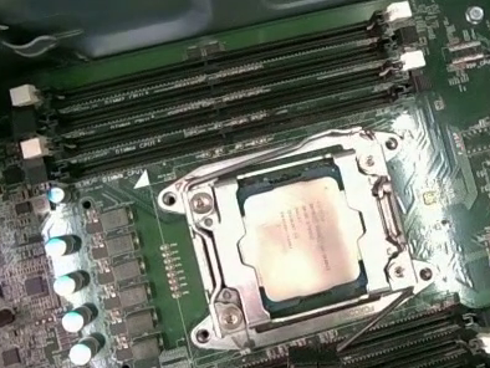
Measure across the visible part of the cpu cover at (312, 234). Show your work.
Real size ≈ 8.3 cm
Edge pixels: (199, 265), (399, 211)
Size in the image = √((399 - 199)² + (265 - 211)²) = 207 px
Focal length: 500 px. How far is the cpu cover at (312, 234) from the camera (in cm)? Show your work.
Distance from the camera = focal length × real size / size in the image = 500 × 8.3 / 207 = 20.0 cm
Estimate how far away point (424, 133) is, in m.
0.21
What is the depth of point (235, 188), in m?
0.20
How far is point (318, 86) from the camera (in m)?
0.20
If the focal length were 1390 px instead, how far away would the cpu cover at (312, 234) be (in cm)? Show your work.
Distance from the camera = focal length × real size / size in the image = 1390 × 8.3 / 207 = 55.7 cm
